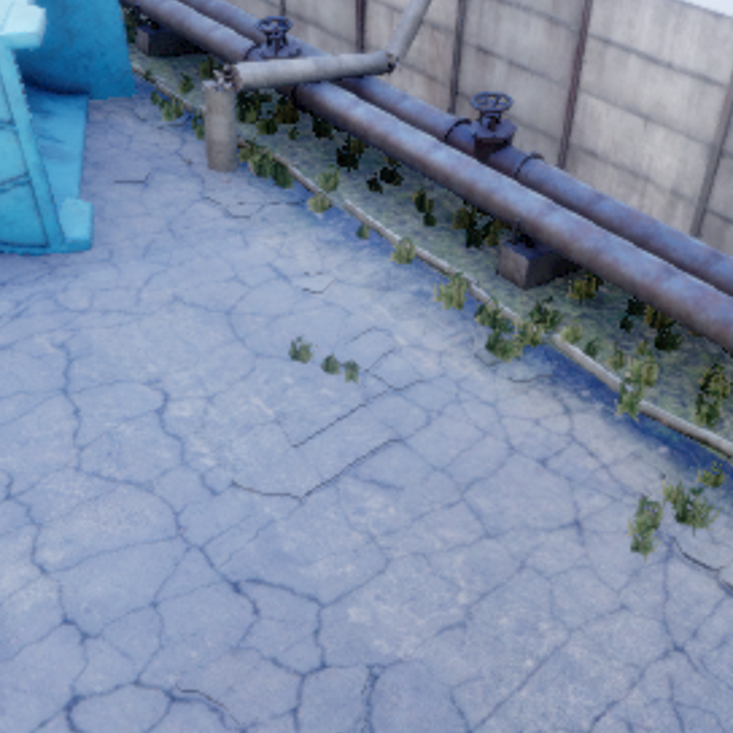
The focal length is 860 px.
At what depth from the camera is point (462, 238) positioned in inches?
522

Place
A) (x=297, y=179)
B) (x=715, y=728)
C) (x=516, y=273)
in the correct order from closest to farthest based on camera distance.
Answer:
(x=715, y=728), (x=516, y=273), (x=297, y=179)

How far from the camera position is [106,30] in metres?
16.2

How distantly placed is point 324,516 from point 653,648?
326cm

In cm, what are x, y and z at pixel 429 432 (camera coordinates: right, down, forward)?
(74, 71, 951)

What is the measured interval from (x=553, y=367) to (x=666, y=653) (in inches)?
164

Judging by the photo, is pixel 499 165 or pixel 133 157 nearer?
pixel 499 165

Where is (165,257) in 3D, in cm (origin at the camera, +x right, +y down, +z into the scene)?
(-257, -150, 1234)

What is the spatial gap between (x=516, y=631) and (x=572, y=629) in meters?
0.50

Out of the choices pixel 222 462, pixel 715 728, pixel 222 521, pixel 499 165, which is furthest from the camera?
pixel 499 165

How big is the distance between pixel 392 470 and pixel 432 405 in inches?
46.2

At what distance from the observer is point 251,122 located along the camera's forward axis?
16473 millimetres

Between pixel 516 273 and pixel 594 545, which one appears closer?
pixel 594 545

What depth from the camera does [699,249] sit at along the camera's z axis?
34.9 ft

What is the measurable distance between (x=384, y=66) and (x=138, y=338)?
23.7 feet

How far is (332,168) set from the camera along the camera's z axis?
15096 mm

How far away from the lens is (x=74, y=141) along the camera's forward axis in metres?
14.9

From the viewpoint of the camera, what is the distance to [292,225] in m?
13.3

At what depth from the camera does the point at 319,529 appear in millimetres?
8363

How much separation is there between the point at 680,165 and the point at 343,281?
5.49 metres

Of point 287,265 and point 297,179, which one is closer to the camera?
point 287,265

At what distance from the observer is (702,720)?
263 inches

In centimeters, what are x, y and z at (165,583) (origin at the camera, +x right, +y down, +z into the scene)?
(-160, 181, 787)
